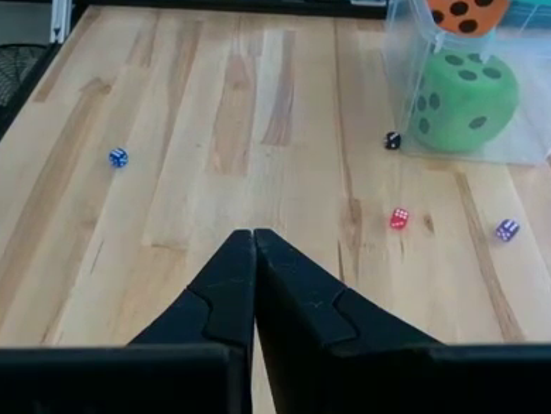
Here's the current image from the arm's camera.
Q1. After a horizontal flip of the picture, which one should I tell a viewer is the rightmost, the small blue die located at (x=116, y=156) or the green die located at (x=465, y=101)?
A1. the small blue die

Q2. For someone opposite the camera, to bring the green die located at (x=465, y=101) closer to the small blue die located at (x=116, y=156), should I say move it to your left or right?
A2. right

